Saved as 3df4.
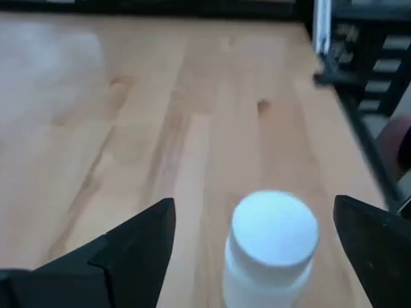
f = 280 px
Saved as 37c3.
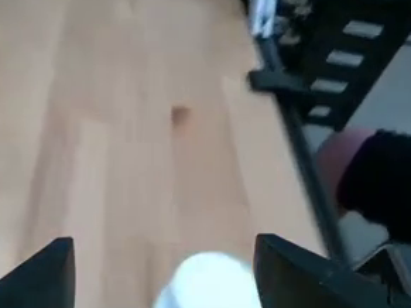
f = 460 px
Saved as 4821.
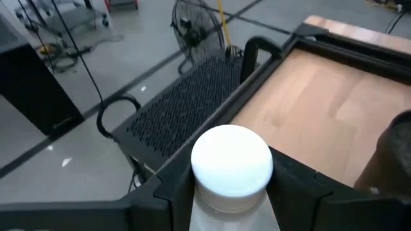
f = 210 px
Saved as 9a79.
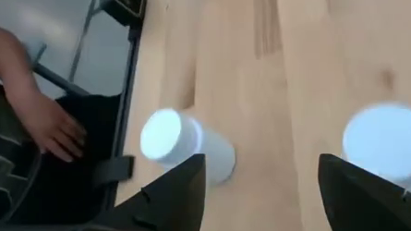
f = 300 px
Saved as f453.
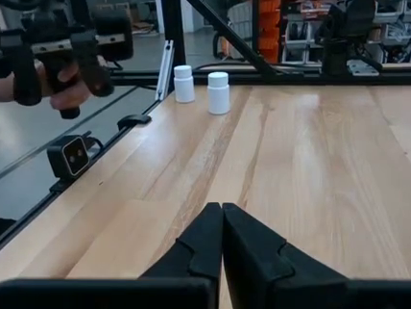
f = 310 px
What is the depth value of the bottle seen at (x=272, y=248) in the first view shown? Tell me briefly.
10.3cm.
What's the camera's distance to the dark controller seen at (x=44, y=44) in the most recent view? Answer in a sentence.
The camera is 30.8cm from the dark controller seen at (x=44, y=44) in the most recent view.
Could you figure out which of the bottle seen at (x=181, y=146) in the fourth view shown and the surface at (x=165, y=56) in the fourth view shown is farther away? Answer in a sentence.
It would be the surface at (x=165, y=56) in the fourth view shown.
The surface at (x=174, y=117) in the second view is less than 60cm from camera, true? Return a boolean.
True
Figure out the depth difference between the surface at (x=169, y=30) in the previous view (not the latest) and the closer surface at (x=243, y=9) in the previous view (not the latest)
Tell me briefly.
5.8cm farther.
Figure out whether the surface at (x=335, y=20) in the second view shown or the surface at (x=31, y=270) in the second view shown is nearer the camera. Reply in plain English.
The surface at (x=31, y=270) in the second view shown, it seems.
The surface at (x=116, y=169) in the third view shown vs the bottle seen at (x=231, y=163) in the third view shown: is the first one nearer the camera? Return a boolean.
False
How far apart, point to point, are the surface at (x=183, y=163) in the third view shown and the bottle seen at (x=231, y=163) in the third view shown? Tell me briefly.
Just about 2.1cm.
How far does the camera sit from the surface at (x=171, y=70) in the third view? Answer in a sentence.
It's roughly 176.7cm from the lens.
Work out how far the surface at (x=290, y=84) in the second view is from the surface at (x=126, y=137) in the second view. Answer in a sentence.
I'd say 16.8cm.
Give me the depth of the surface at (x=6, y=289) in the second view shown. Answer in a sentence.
The surface at (x=6, y=289) in the second view shown sits about 7.1cm away.
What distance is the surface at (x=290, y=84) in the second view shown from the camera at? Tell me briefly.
Maybe 41.8cm.
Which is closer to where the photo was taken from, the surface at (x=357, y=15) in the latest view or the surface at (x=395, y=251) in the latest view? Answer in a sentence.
The surface at (x=395, y=251) in the latest view is in front.
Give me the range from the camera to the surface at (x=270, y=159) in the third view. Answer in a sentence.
It's about 9.0cm away.
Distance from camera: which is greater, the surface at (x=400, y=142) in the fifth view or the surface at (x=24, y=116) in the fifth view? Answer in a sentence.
That's the surface at (x=24, y=116) in the fifth view.
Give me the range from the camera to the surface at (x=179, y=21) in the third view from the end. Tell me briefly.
144.8cm.
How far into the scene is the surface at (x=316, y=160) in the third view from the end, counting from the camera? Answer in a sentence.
The surface at (x=316, y=160) in the third view from the end sits about 26.8cm away.
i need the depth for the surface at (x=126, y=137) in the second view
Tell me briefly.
31.9cm or so.
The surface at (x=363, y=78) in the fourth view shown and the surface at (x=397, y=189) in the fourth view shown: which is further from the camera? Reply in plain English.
Looks like the surface at (x=363, y=78) in the fourth view shown.
